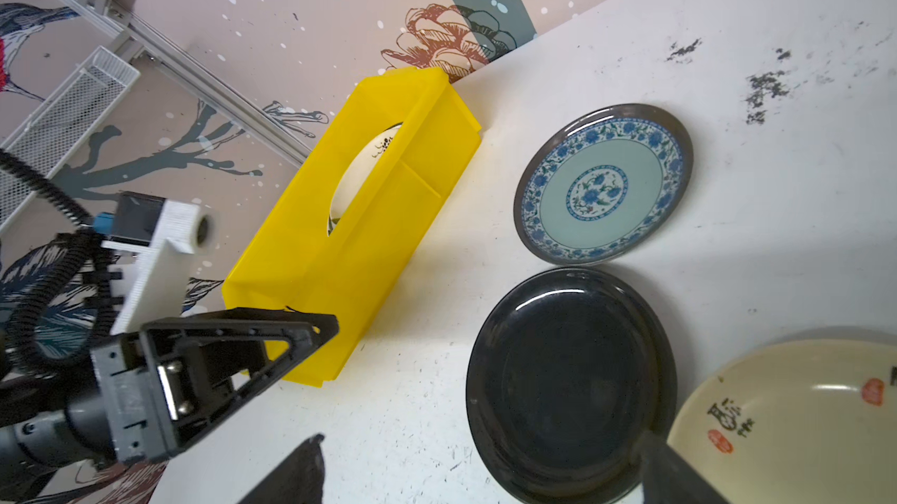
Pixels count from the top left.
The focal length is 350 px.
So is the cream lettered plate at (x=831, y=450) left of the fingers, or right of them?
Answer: Right.
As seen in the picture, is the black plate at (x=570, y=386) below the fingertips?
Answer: No.
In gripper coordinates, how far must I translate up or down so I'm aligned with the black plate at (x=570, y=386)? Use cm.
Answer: Down: 9.9 centimetres.
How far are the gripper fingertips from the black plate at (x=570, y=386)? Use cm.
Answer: 16.7 centimetres.
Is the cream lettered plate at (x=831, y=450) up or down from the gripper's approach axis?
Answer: Down.
